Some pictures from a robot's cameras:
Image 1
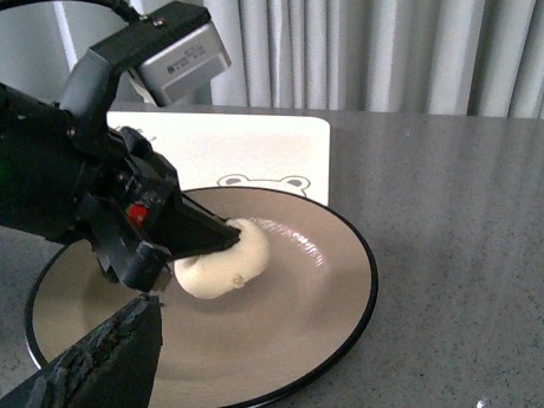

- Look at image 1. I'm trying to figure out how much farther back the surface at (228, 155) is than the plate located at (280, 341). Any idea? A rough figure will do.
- 11 inches
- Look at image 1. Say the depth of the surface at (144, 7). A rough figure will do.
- 26 inches
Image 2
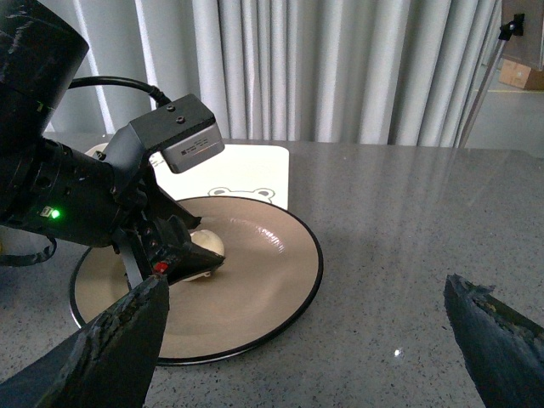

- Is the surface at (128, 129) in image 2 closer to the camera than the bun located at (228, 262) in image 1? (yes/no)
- Yes
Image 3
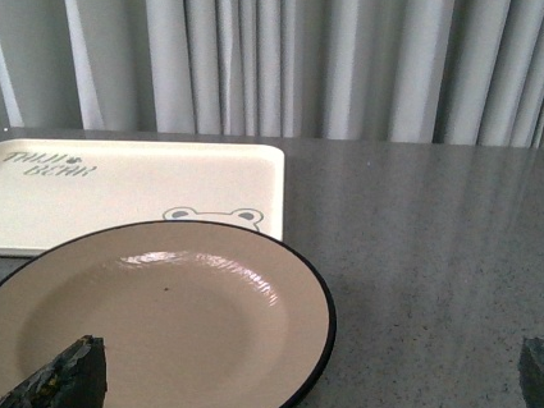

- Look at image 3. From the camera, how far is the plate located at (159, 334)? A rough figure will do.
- 13 inches
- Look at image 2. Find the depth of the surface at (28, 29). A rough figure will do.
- 7 inches
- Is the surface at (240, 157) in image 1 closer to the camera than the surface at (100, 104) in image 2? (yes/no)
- Yes
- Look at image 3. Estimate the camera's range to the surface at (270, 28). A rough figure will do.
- 25 inches
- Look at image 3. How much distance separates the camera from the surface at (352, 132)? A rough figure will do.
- 28 inches
